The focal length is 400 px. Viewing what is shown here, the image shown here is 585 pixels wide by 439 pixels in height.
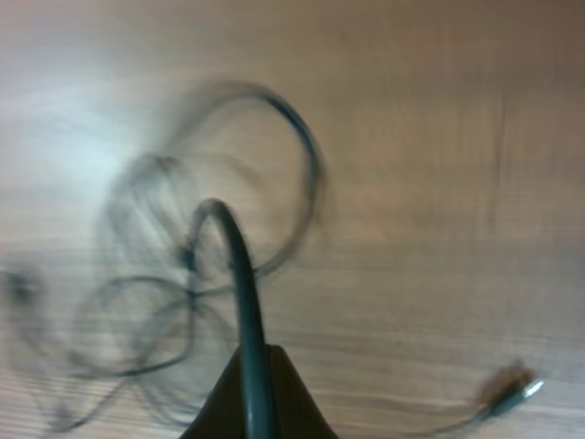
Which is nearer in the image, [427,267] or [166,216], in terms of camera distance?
[427,267]

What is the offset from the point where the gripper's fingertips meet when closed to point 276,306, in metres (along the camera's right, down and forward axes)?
(-0.006, 0.033, 0.212)

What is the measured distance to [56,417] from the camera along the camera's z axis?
354mm

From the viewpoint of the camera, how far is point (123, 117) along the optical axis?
309 millimetres

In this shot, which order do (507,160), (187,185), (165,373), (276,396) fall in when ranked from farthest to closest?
(165,373) > (187,185) > (507,160) > (276,396)

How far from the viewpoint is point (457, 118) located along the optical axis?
0.894ft

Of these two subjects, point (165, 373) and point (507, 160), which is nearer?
point (507, 160)

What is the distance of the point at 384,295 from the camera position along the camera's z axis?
0.293 meters

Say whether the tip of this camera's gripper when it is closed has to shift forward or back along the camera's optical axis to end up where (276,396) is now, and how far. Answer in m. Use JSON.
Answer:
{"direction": "back", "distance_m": 0.027}

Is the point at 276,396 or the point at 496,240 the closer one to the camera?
the point at 276,396

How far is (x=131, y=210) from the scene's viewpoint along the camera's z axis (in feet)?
1.042

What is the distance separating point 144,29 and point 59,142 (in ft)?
0.391

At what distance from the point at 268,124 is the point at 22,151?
8.77 inches

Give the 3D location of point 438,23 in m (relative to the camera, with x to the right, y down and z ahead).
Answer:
(0.096, -0.129, 0.268)

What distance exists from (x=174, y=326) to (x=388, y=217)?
19.2cm

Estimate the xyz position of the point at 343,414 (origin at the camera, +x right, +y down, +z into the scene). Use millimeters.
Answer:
(38, 150, 308)

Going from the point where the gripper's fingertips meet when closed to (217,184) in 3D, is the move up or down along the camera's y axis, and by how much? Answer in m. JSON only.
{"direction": "up", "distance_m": 0.062}

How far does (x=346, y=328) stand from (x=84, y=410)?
0.254 meters

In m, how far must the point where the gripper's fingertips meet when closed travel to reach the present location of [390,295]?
0.214

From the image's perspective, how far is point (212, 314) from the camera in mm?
316

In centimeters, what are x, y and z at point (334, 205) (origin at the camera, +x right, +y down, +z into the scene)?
(3.0, -1.0, 29.2)

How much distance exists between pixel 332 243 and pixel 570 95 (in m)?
0.178

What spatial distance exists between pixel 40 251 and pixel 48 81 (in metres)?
0.149

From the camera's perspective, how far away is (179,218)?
311 mm

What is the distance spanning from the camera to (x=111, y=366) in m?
0.337

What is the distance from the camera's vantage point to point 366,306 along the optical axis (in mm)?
296

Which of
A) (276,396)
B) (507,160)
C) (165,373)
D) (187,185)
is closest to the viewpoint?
(276,396)
